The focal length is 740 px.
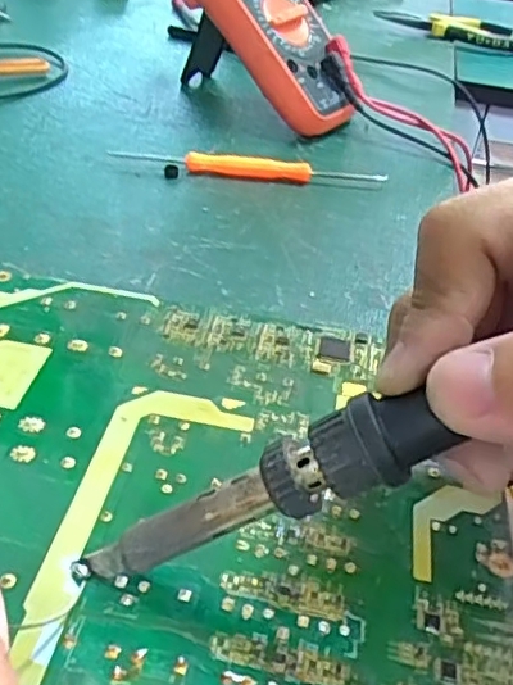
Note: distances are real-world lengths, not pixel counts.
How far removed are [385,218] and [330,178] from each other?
0.052 metres

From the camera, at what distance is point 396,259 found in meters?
0.400

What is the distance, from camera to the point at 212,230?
0.409 meters

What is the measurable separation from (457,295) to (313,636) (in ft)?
0.313

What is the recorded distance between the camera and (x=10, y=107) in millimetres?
513

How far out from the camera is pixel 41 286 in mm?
300

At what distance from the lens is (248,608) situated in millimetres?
197

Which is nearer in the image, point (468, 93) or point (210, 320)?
point (210, 320)

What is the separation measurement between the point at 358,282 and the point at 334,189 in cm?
10.3

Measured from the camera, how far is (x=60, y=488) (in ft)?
0.727

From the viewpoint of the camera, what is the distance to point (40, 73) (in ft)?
1.813

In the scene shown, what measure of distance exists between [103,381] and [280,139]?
0.303 metres

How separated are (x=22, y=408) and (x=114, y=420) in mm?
31

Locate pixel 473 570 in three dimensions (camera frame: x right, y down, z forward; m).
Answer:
(0.062, 0.065, 0.213)

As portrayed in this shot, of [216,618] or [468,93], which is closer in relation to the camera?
[216,618]

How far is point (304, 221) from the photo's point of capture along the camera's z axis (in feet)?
1.398

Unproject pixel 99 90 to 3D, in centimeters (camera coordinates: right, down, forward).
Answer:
(-11.9, -19.1, 55.0)

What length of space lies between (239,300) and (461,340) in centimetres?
20.3

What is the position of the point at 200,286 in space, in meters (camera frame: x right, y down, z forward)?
(-0.028, -0.028, 0.369)

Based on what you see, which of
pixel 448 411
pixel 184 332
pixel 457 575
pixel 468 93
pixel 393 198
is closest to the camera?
pixel 448 411

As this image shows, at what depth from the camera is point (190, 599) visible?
7.77 inches

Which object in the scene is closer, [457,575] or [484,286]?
[484,286]

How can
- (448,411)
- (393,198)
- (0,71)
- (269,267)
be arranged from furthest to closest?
1. (0,71)
2. (393,198)
3. (269,267)
4. (448,411)
